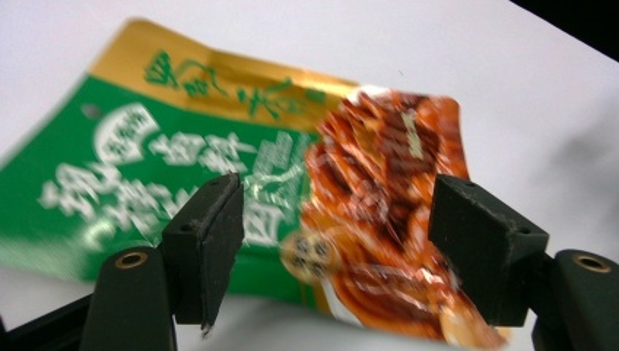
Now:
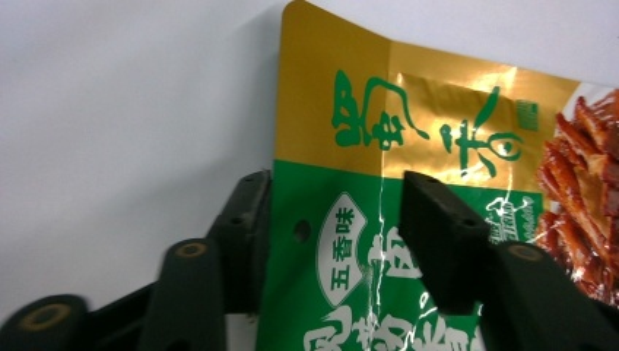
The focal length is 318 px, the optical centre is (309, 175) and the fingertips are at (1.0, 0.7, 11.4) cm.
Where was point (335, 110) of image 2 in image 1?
[150, 65]
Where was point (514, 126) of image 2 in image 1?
[301, 98]
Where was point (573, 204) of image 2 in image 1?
[345, 140]
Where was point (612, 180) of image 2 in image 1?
[386, 134]
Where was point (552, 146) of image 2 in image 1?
[335, 113]
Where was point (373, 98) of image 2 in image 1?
[186, 68]
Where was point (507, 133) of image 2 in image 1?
[293, 100]
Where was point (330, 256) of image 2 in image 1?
[109, 131]
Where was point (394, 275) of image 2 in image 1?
[171, 162]
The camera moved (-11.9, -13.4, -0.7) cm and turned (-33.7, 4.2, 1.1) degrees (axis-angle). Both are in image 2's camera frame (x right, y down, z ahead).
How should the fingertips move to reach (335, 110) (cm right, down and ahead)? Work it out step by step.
Same point in image 1: (150, 65)
Lens distortion: small
With the camera's turn undone = (150, 65) rotated by (33.7, -4.2, -1.1) degrees = (9, -257)
Parallax in y = -257 - 110 = -367 px
Pixels from centre = -257 - 175 = -432 px
Depth = (focal length * move down - pixels from centre * move ahead) / parallax = (318 * (-13.4) - (-432) * (-0.7)) / (-367) = (-4261.2 - 302.4) / (-367) = -4563.6 / (-367) = 12.4 cm
Right of the camera = (x - centre x) * depth / focal length = (335 - 309) * 12.4 / 318 = 1.0 cm
Down from the camera = (y - centre y) * depth / focal length = (110 - 175) * 12.4 / 318 = -2.5 cm
Offset = (right, down, depth) - fingertips = (1.0, -2.5, 12.4) - (1.0, 0.7, 11.4) = (0.0, -3.2, 1.0) cm
Would the fingertips close on that exact spot? no
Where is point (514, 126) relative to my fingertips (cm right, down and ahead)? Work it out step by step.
Same point in image 1: (301, 98)
Lens distortion: small
With the camera's turn undone = (301, 98) rotated by (33.7, -4.2, -1.1) degrees = (264, -171)
Parallax in y = -171 - 126 = -297 px
Pixels from centre = -171 - 175 = -346 px
Depth = (focal length * move down - pixels from centre * move ahead) / parallax = (318 * (-13.4) - (-346) * (-0.7)) / (-297) = (-4261.2 - 242.2) / (-297) = -4503.4 / (-297) = 15.2 cm
Right of the camera = (x - centre x) * depth / focal length = (514 - 309) * 15.2 / 318 = 9.8 cm
Down from the camera = (y - centre y) * depth / focal length = (126 - 175) * 15.2 / 318 = -2.3 cm
Offset = (right, down, depth) - fingertips = (9.8, -2.3, 15.2) - (1.0, 0.7, 11.4) = (8.8, -3.0, 3.8) cm
Would the fingertips close on that exact spot? no
